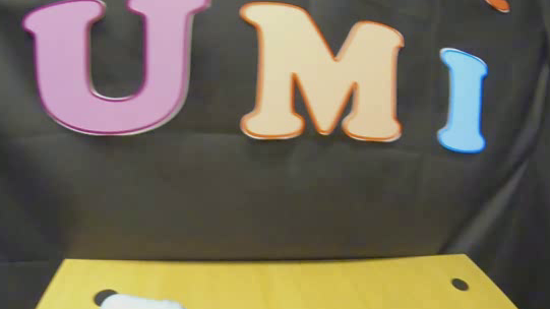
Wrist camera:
Depth of the spot at (238,125) from the viewer?
(A) 57.1 centimeters (B) 112.9 centimeters
=> (A) 57.1 centimeters
Depth of the spot at (85,235) from the viewer?
(A) 92.6 centimeters (B) 56.1 centimeters
=> (B) 56.1 centimeters
Depth of the spot at (438,81) from the viewer?
(A) 65.2 centimeters (B) 107.6 centimeters
=> (A) 65.2 centimeters
Depth of the spot at (169,48) from the viewer?
(A) 164.0 centimeters (B) 49.7 centimeters (C) 90.3 centimeters
=> (B) 49.7 centimeters
Depth of the spot at (182,196) from the viewer?
(A) 58.6 centimeters (B) 33.1 centimeters
=> (A) 58.6 centimeters
